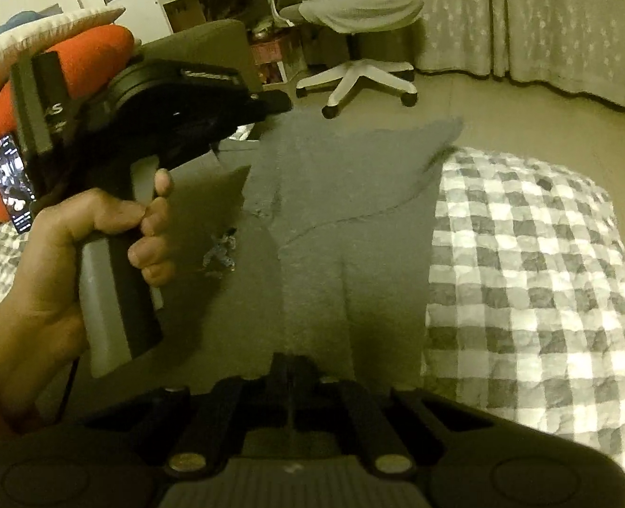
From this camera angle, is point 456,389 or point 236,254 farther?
point 236,254

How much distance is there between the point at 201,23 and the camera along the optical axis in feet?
4.212

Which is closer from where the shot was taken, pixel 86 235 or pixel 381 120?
pixel 86 235

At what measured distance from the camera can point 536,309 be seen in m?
0.166

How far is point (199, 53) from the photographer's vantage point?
21.15 inches

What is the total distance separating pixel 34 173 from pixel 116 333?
9.1 centimetres

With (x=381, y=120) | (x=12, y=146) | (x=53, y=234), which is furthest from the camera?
(x=381, y=120)

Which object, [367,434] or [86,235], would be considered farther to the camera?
[86,235]

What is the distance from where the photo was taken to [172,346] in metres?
0.187

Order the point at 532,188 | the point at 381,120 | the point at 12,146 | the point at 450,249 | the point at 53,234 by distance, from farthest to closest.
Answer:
1. the point at 381,120
2. the point at 12,146
3. the point at 532,188
4. the point at 450,249
5. the point at 53,234

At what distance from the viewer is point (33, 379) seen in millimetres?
133

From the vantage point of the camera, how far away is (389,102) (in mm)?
1294

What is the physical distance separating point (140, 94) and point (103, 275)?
0.291 feet

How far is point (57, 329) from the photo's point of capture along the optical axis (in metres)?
0.144

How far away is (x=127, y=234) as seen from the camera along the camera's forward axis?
0.523 ft

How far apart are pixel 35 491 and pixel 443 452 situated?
74 mm

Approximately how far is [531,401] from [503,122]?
1.253m

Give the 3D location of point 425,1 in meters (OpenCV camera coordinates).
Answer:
(0.517, -1.126, 1.198)

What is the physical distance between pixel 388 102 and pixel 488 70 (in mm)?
567

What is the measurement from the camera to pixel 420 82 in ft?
4.580

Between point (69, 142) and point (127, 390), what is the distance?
139 mm

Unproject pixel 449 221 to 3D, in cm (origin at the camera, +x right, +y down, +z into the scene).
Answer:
(9.1, -2.2, 22.0)

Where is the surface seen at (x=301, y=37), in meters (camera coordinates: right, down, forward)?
(-0.041, -1.142, 1.598)
